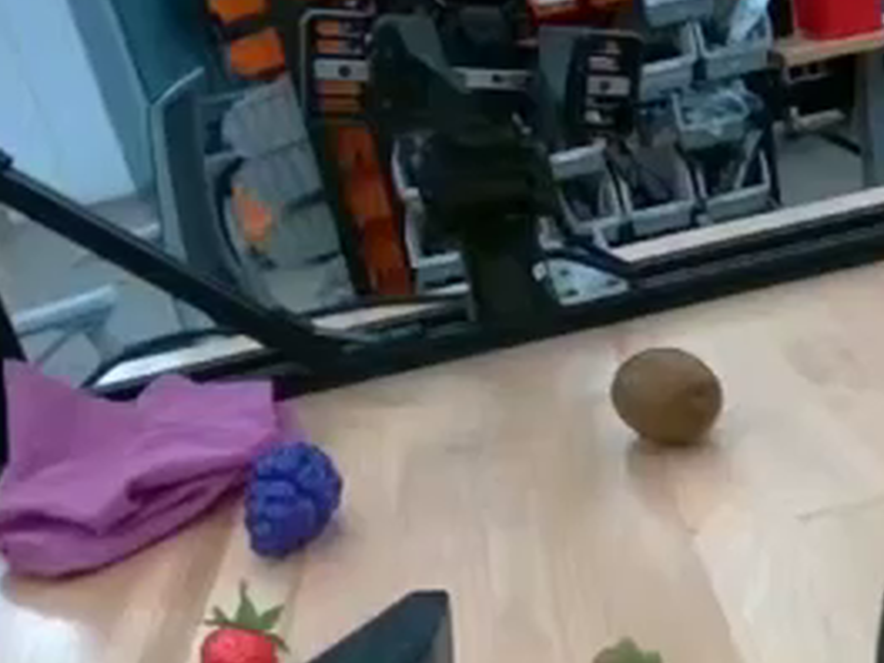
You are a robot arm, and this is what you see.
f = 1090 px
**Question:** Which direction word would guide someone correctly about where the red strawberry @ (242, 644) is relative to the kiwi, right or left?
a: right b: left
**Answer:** b

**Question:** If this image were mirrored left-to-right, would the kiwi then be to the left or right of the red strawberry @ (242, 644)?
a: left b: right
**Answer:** a

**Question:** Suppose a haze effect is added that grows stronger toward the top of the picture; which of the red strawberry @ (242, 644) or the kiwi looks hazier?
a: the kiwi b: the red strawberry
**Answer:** a

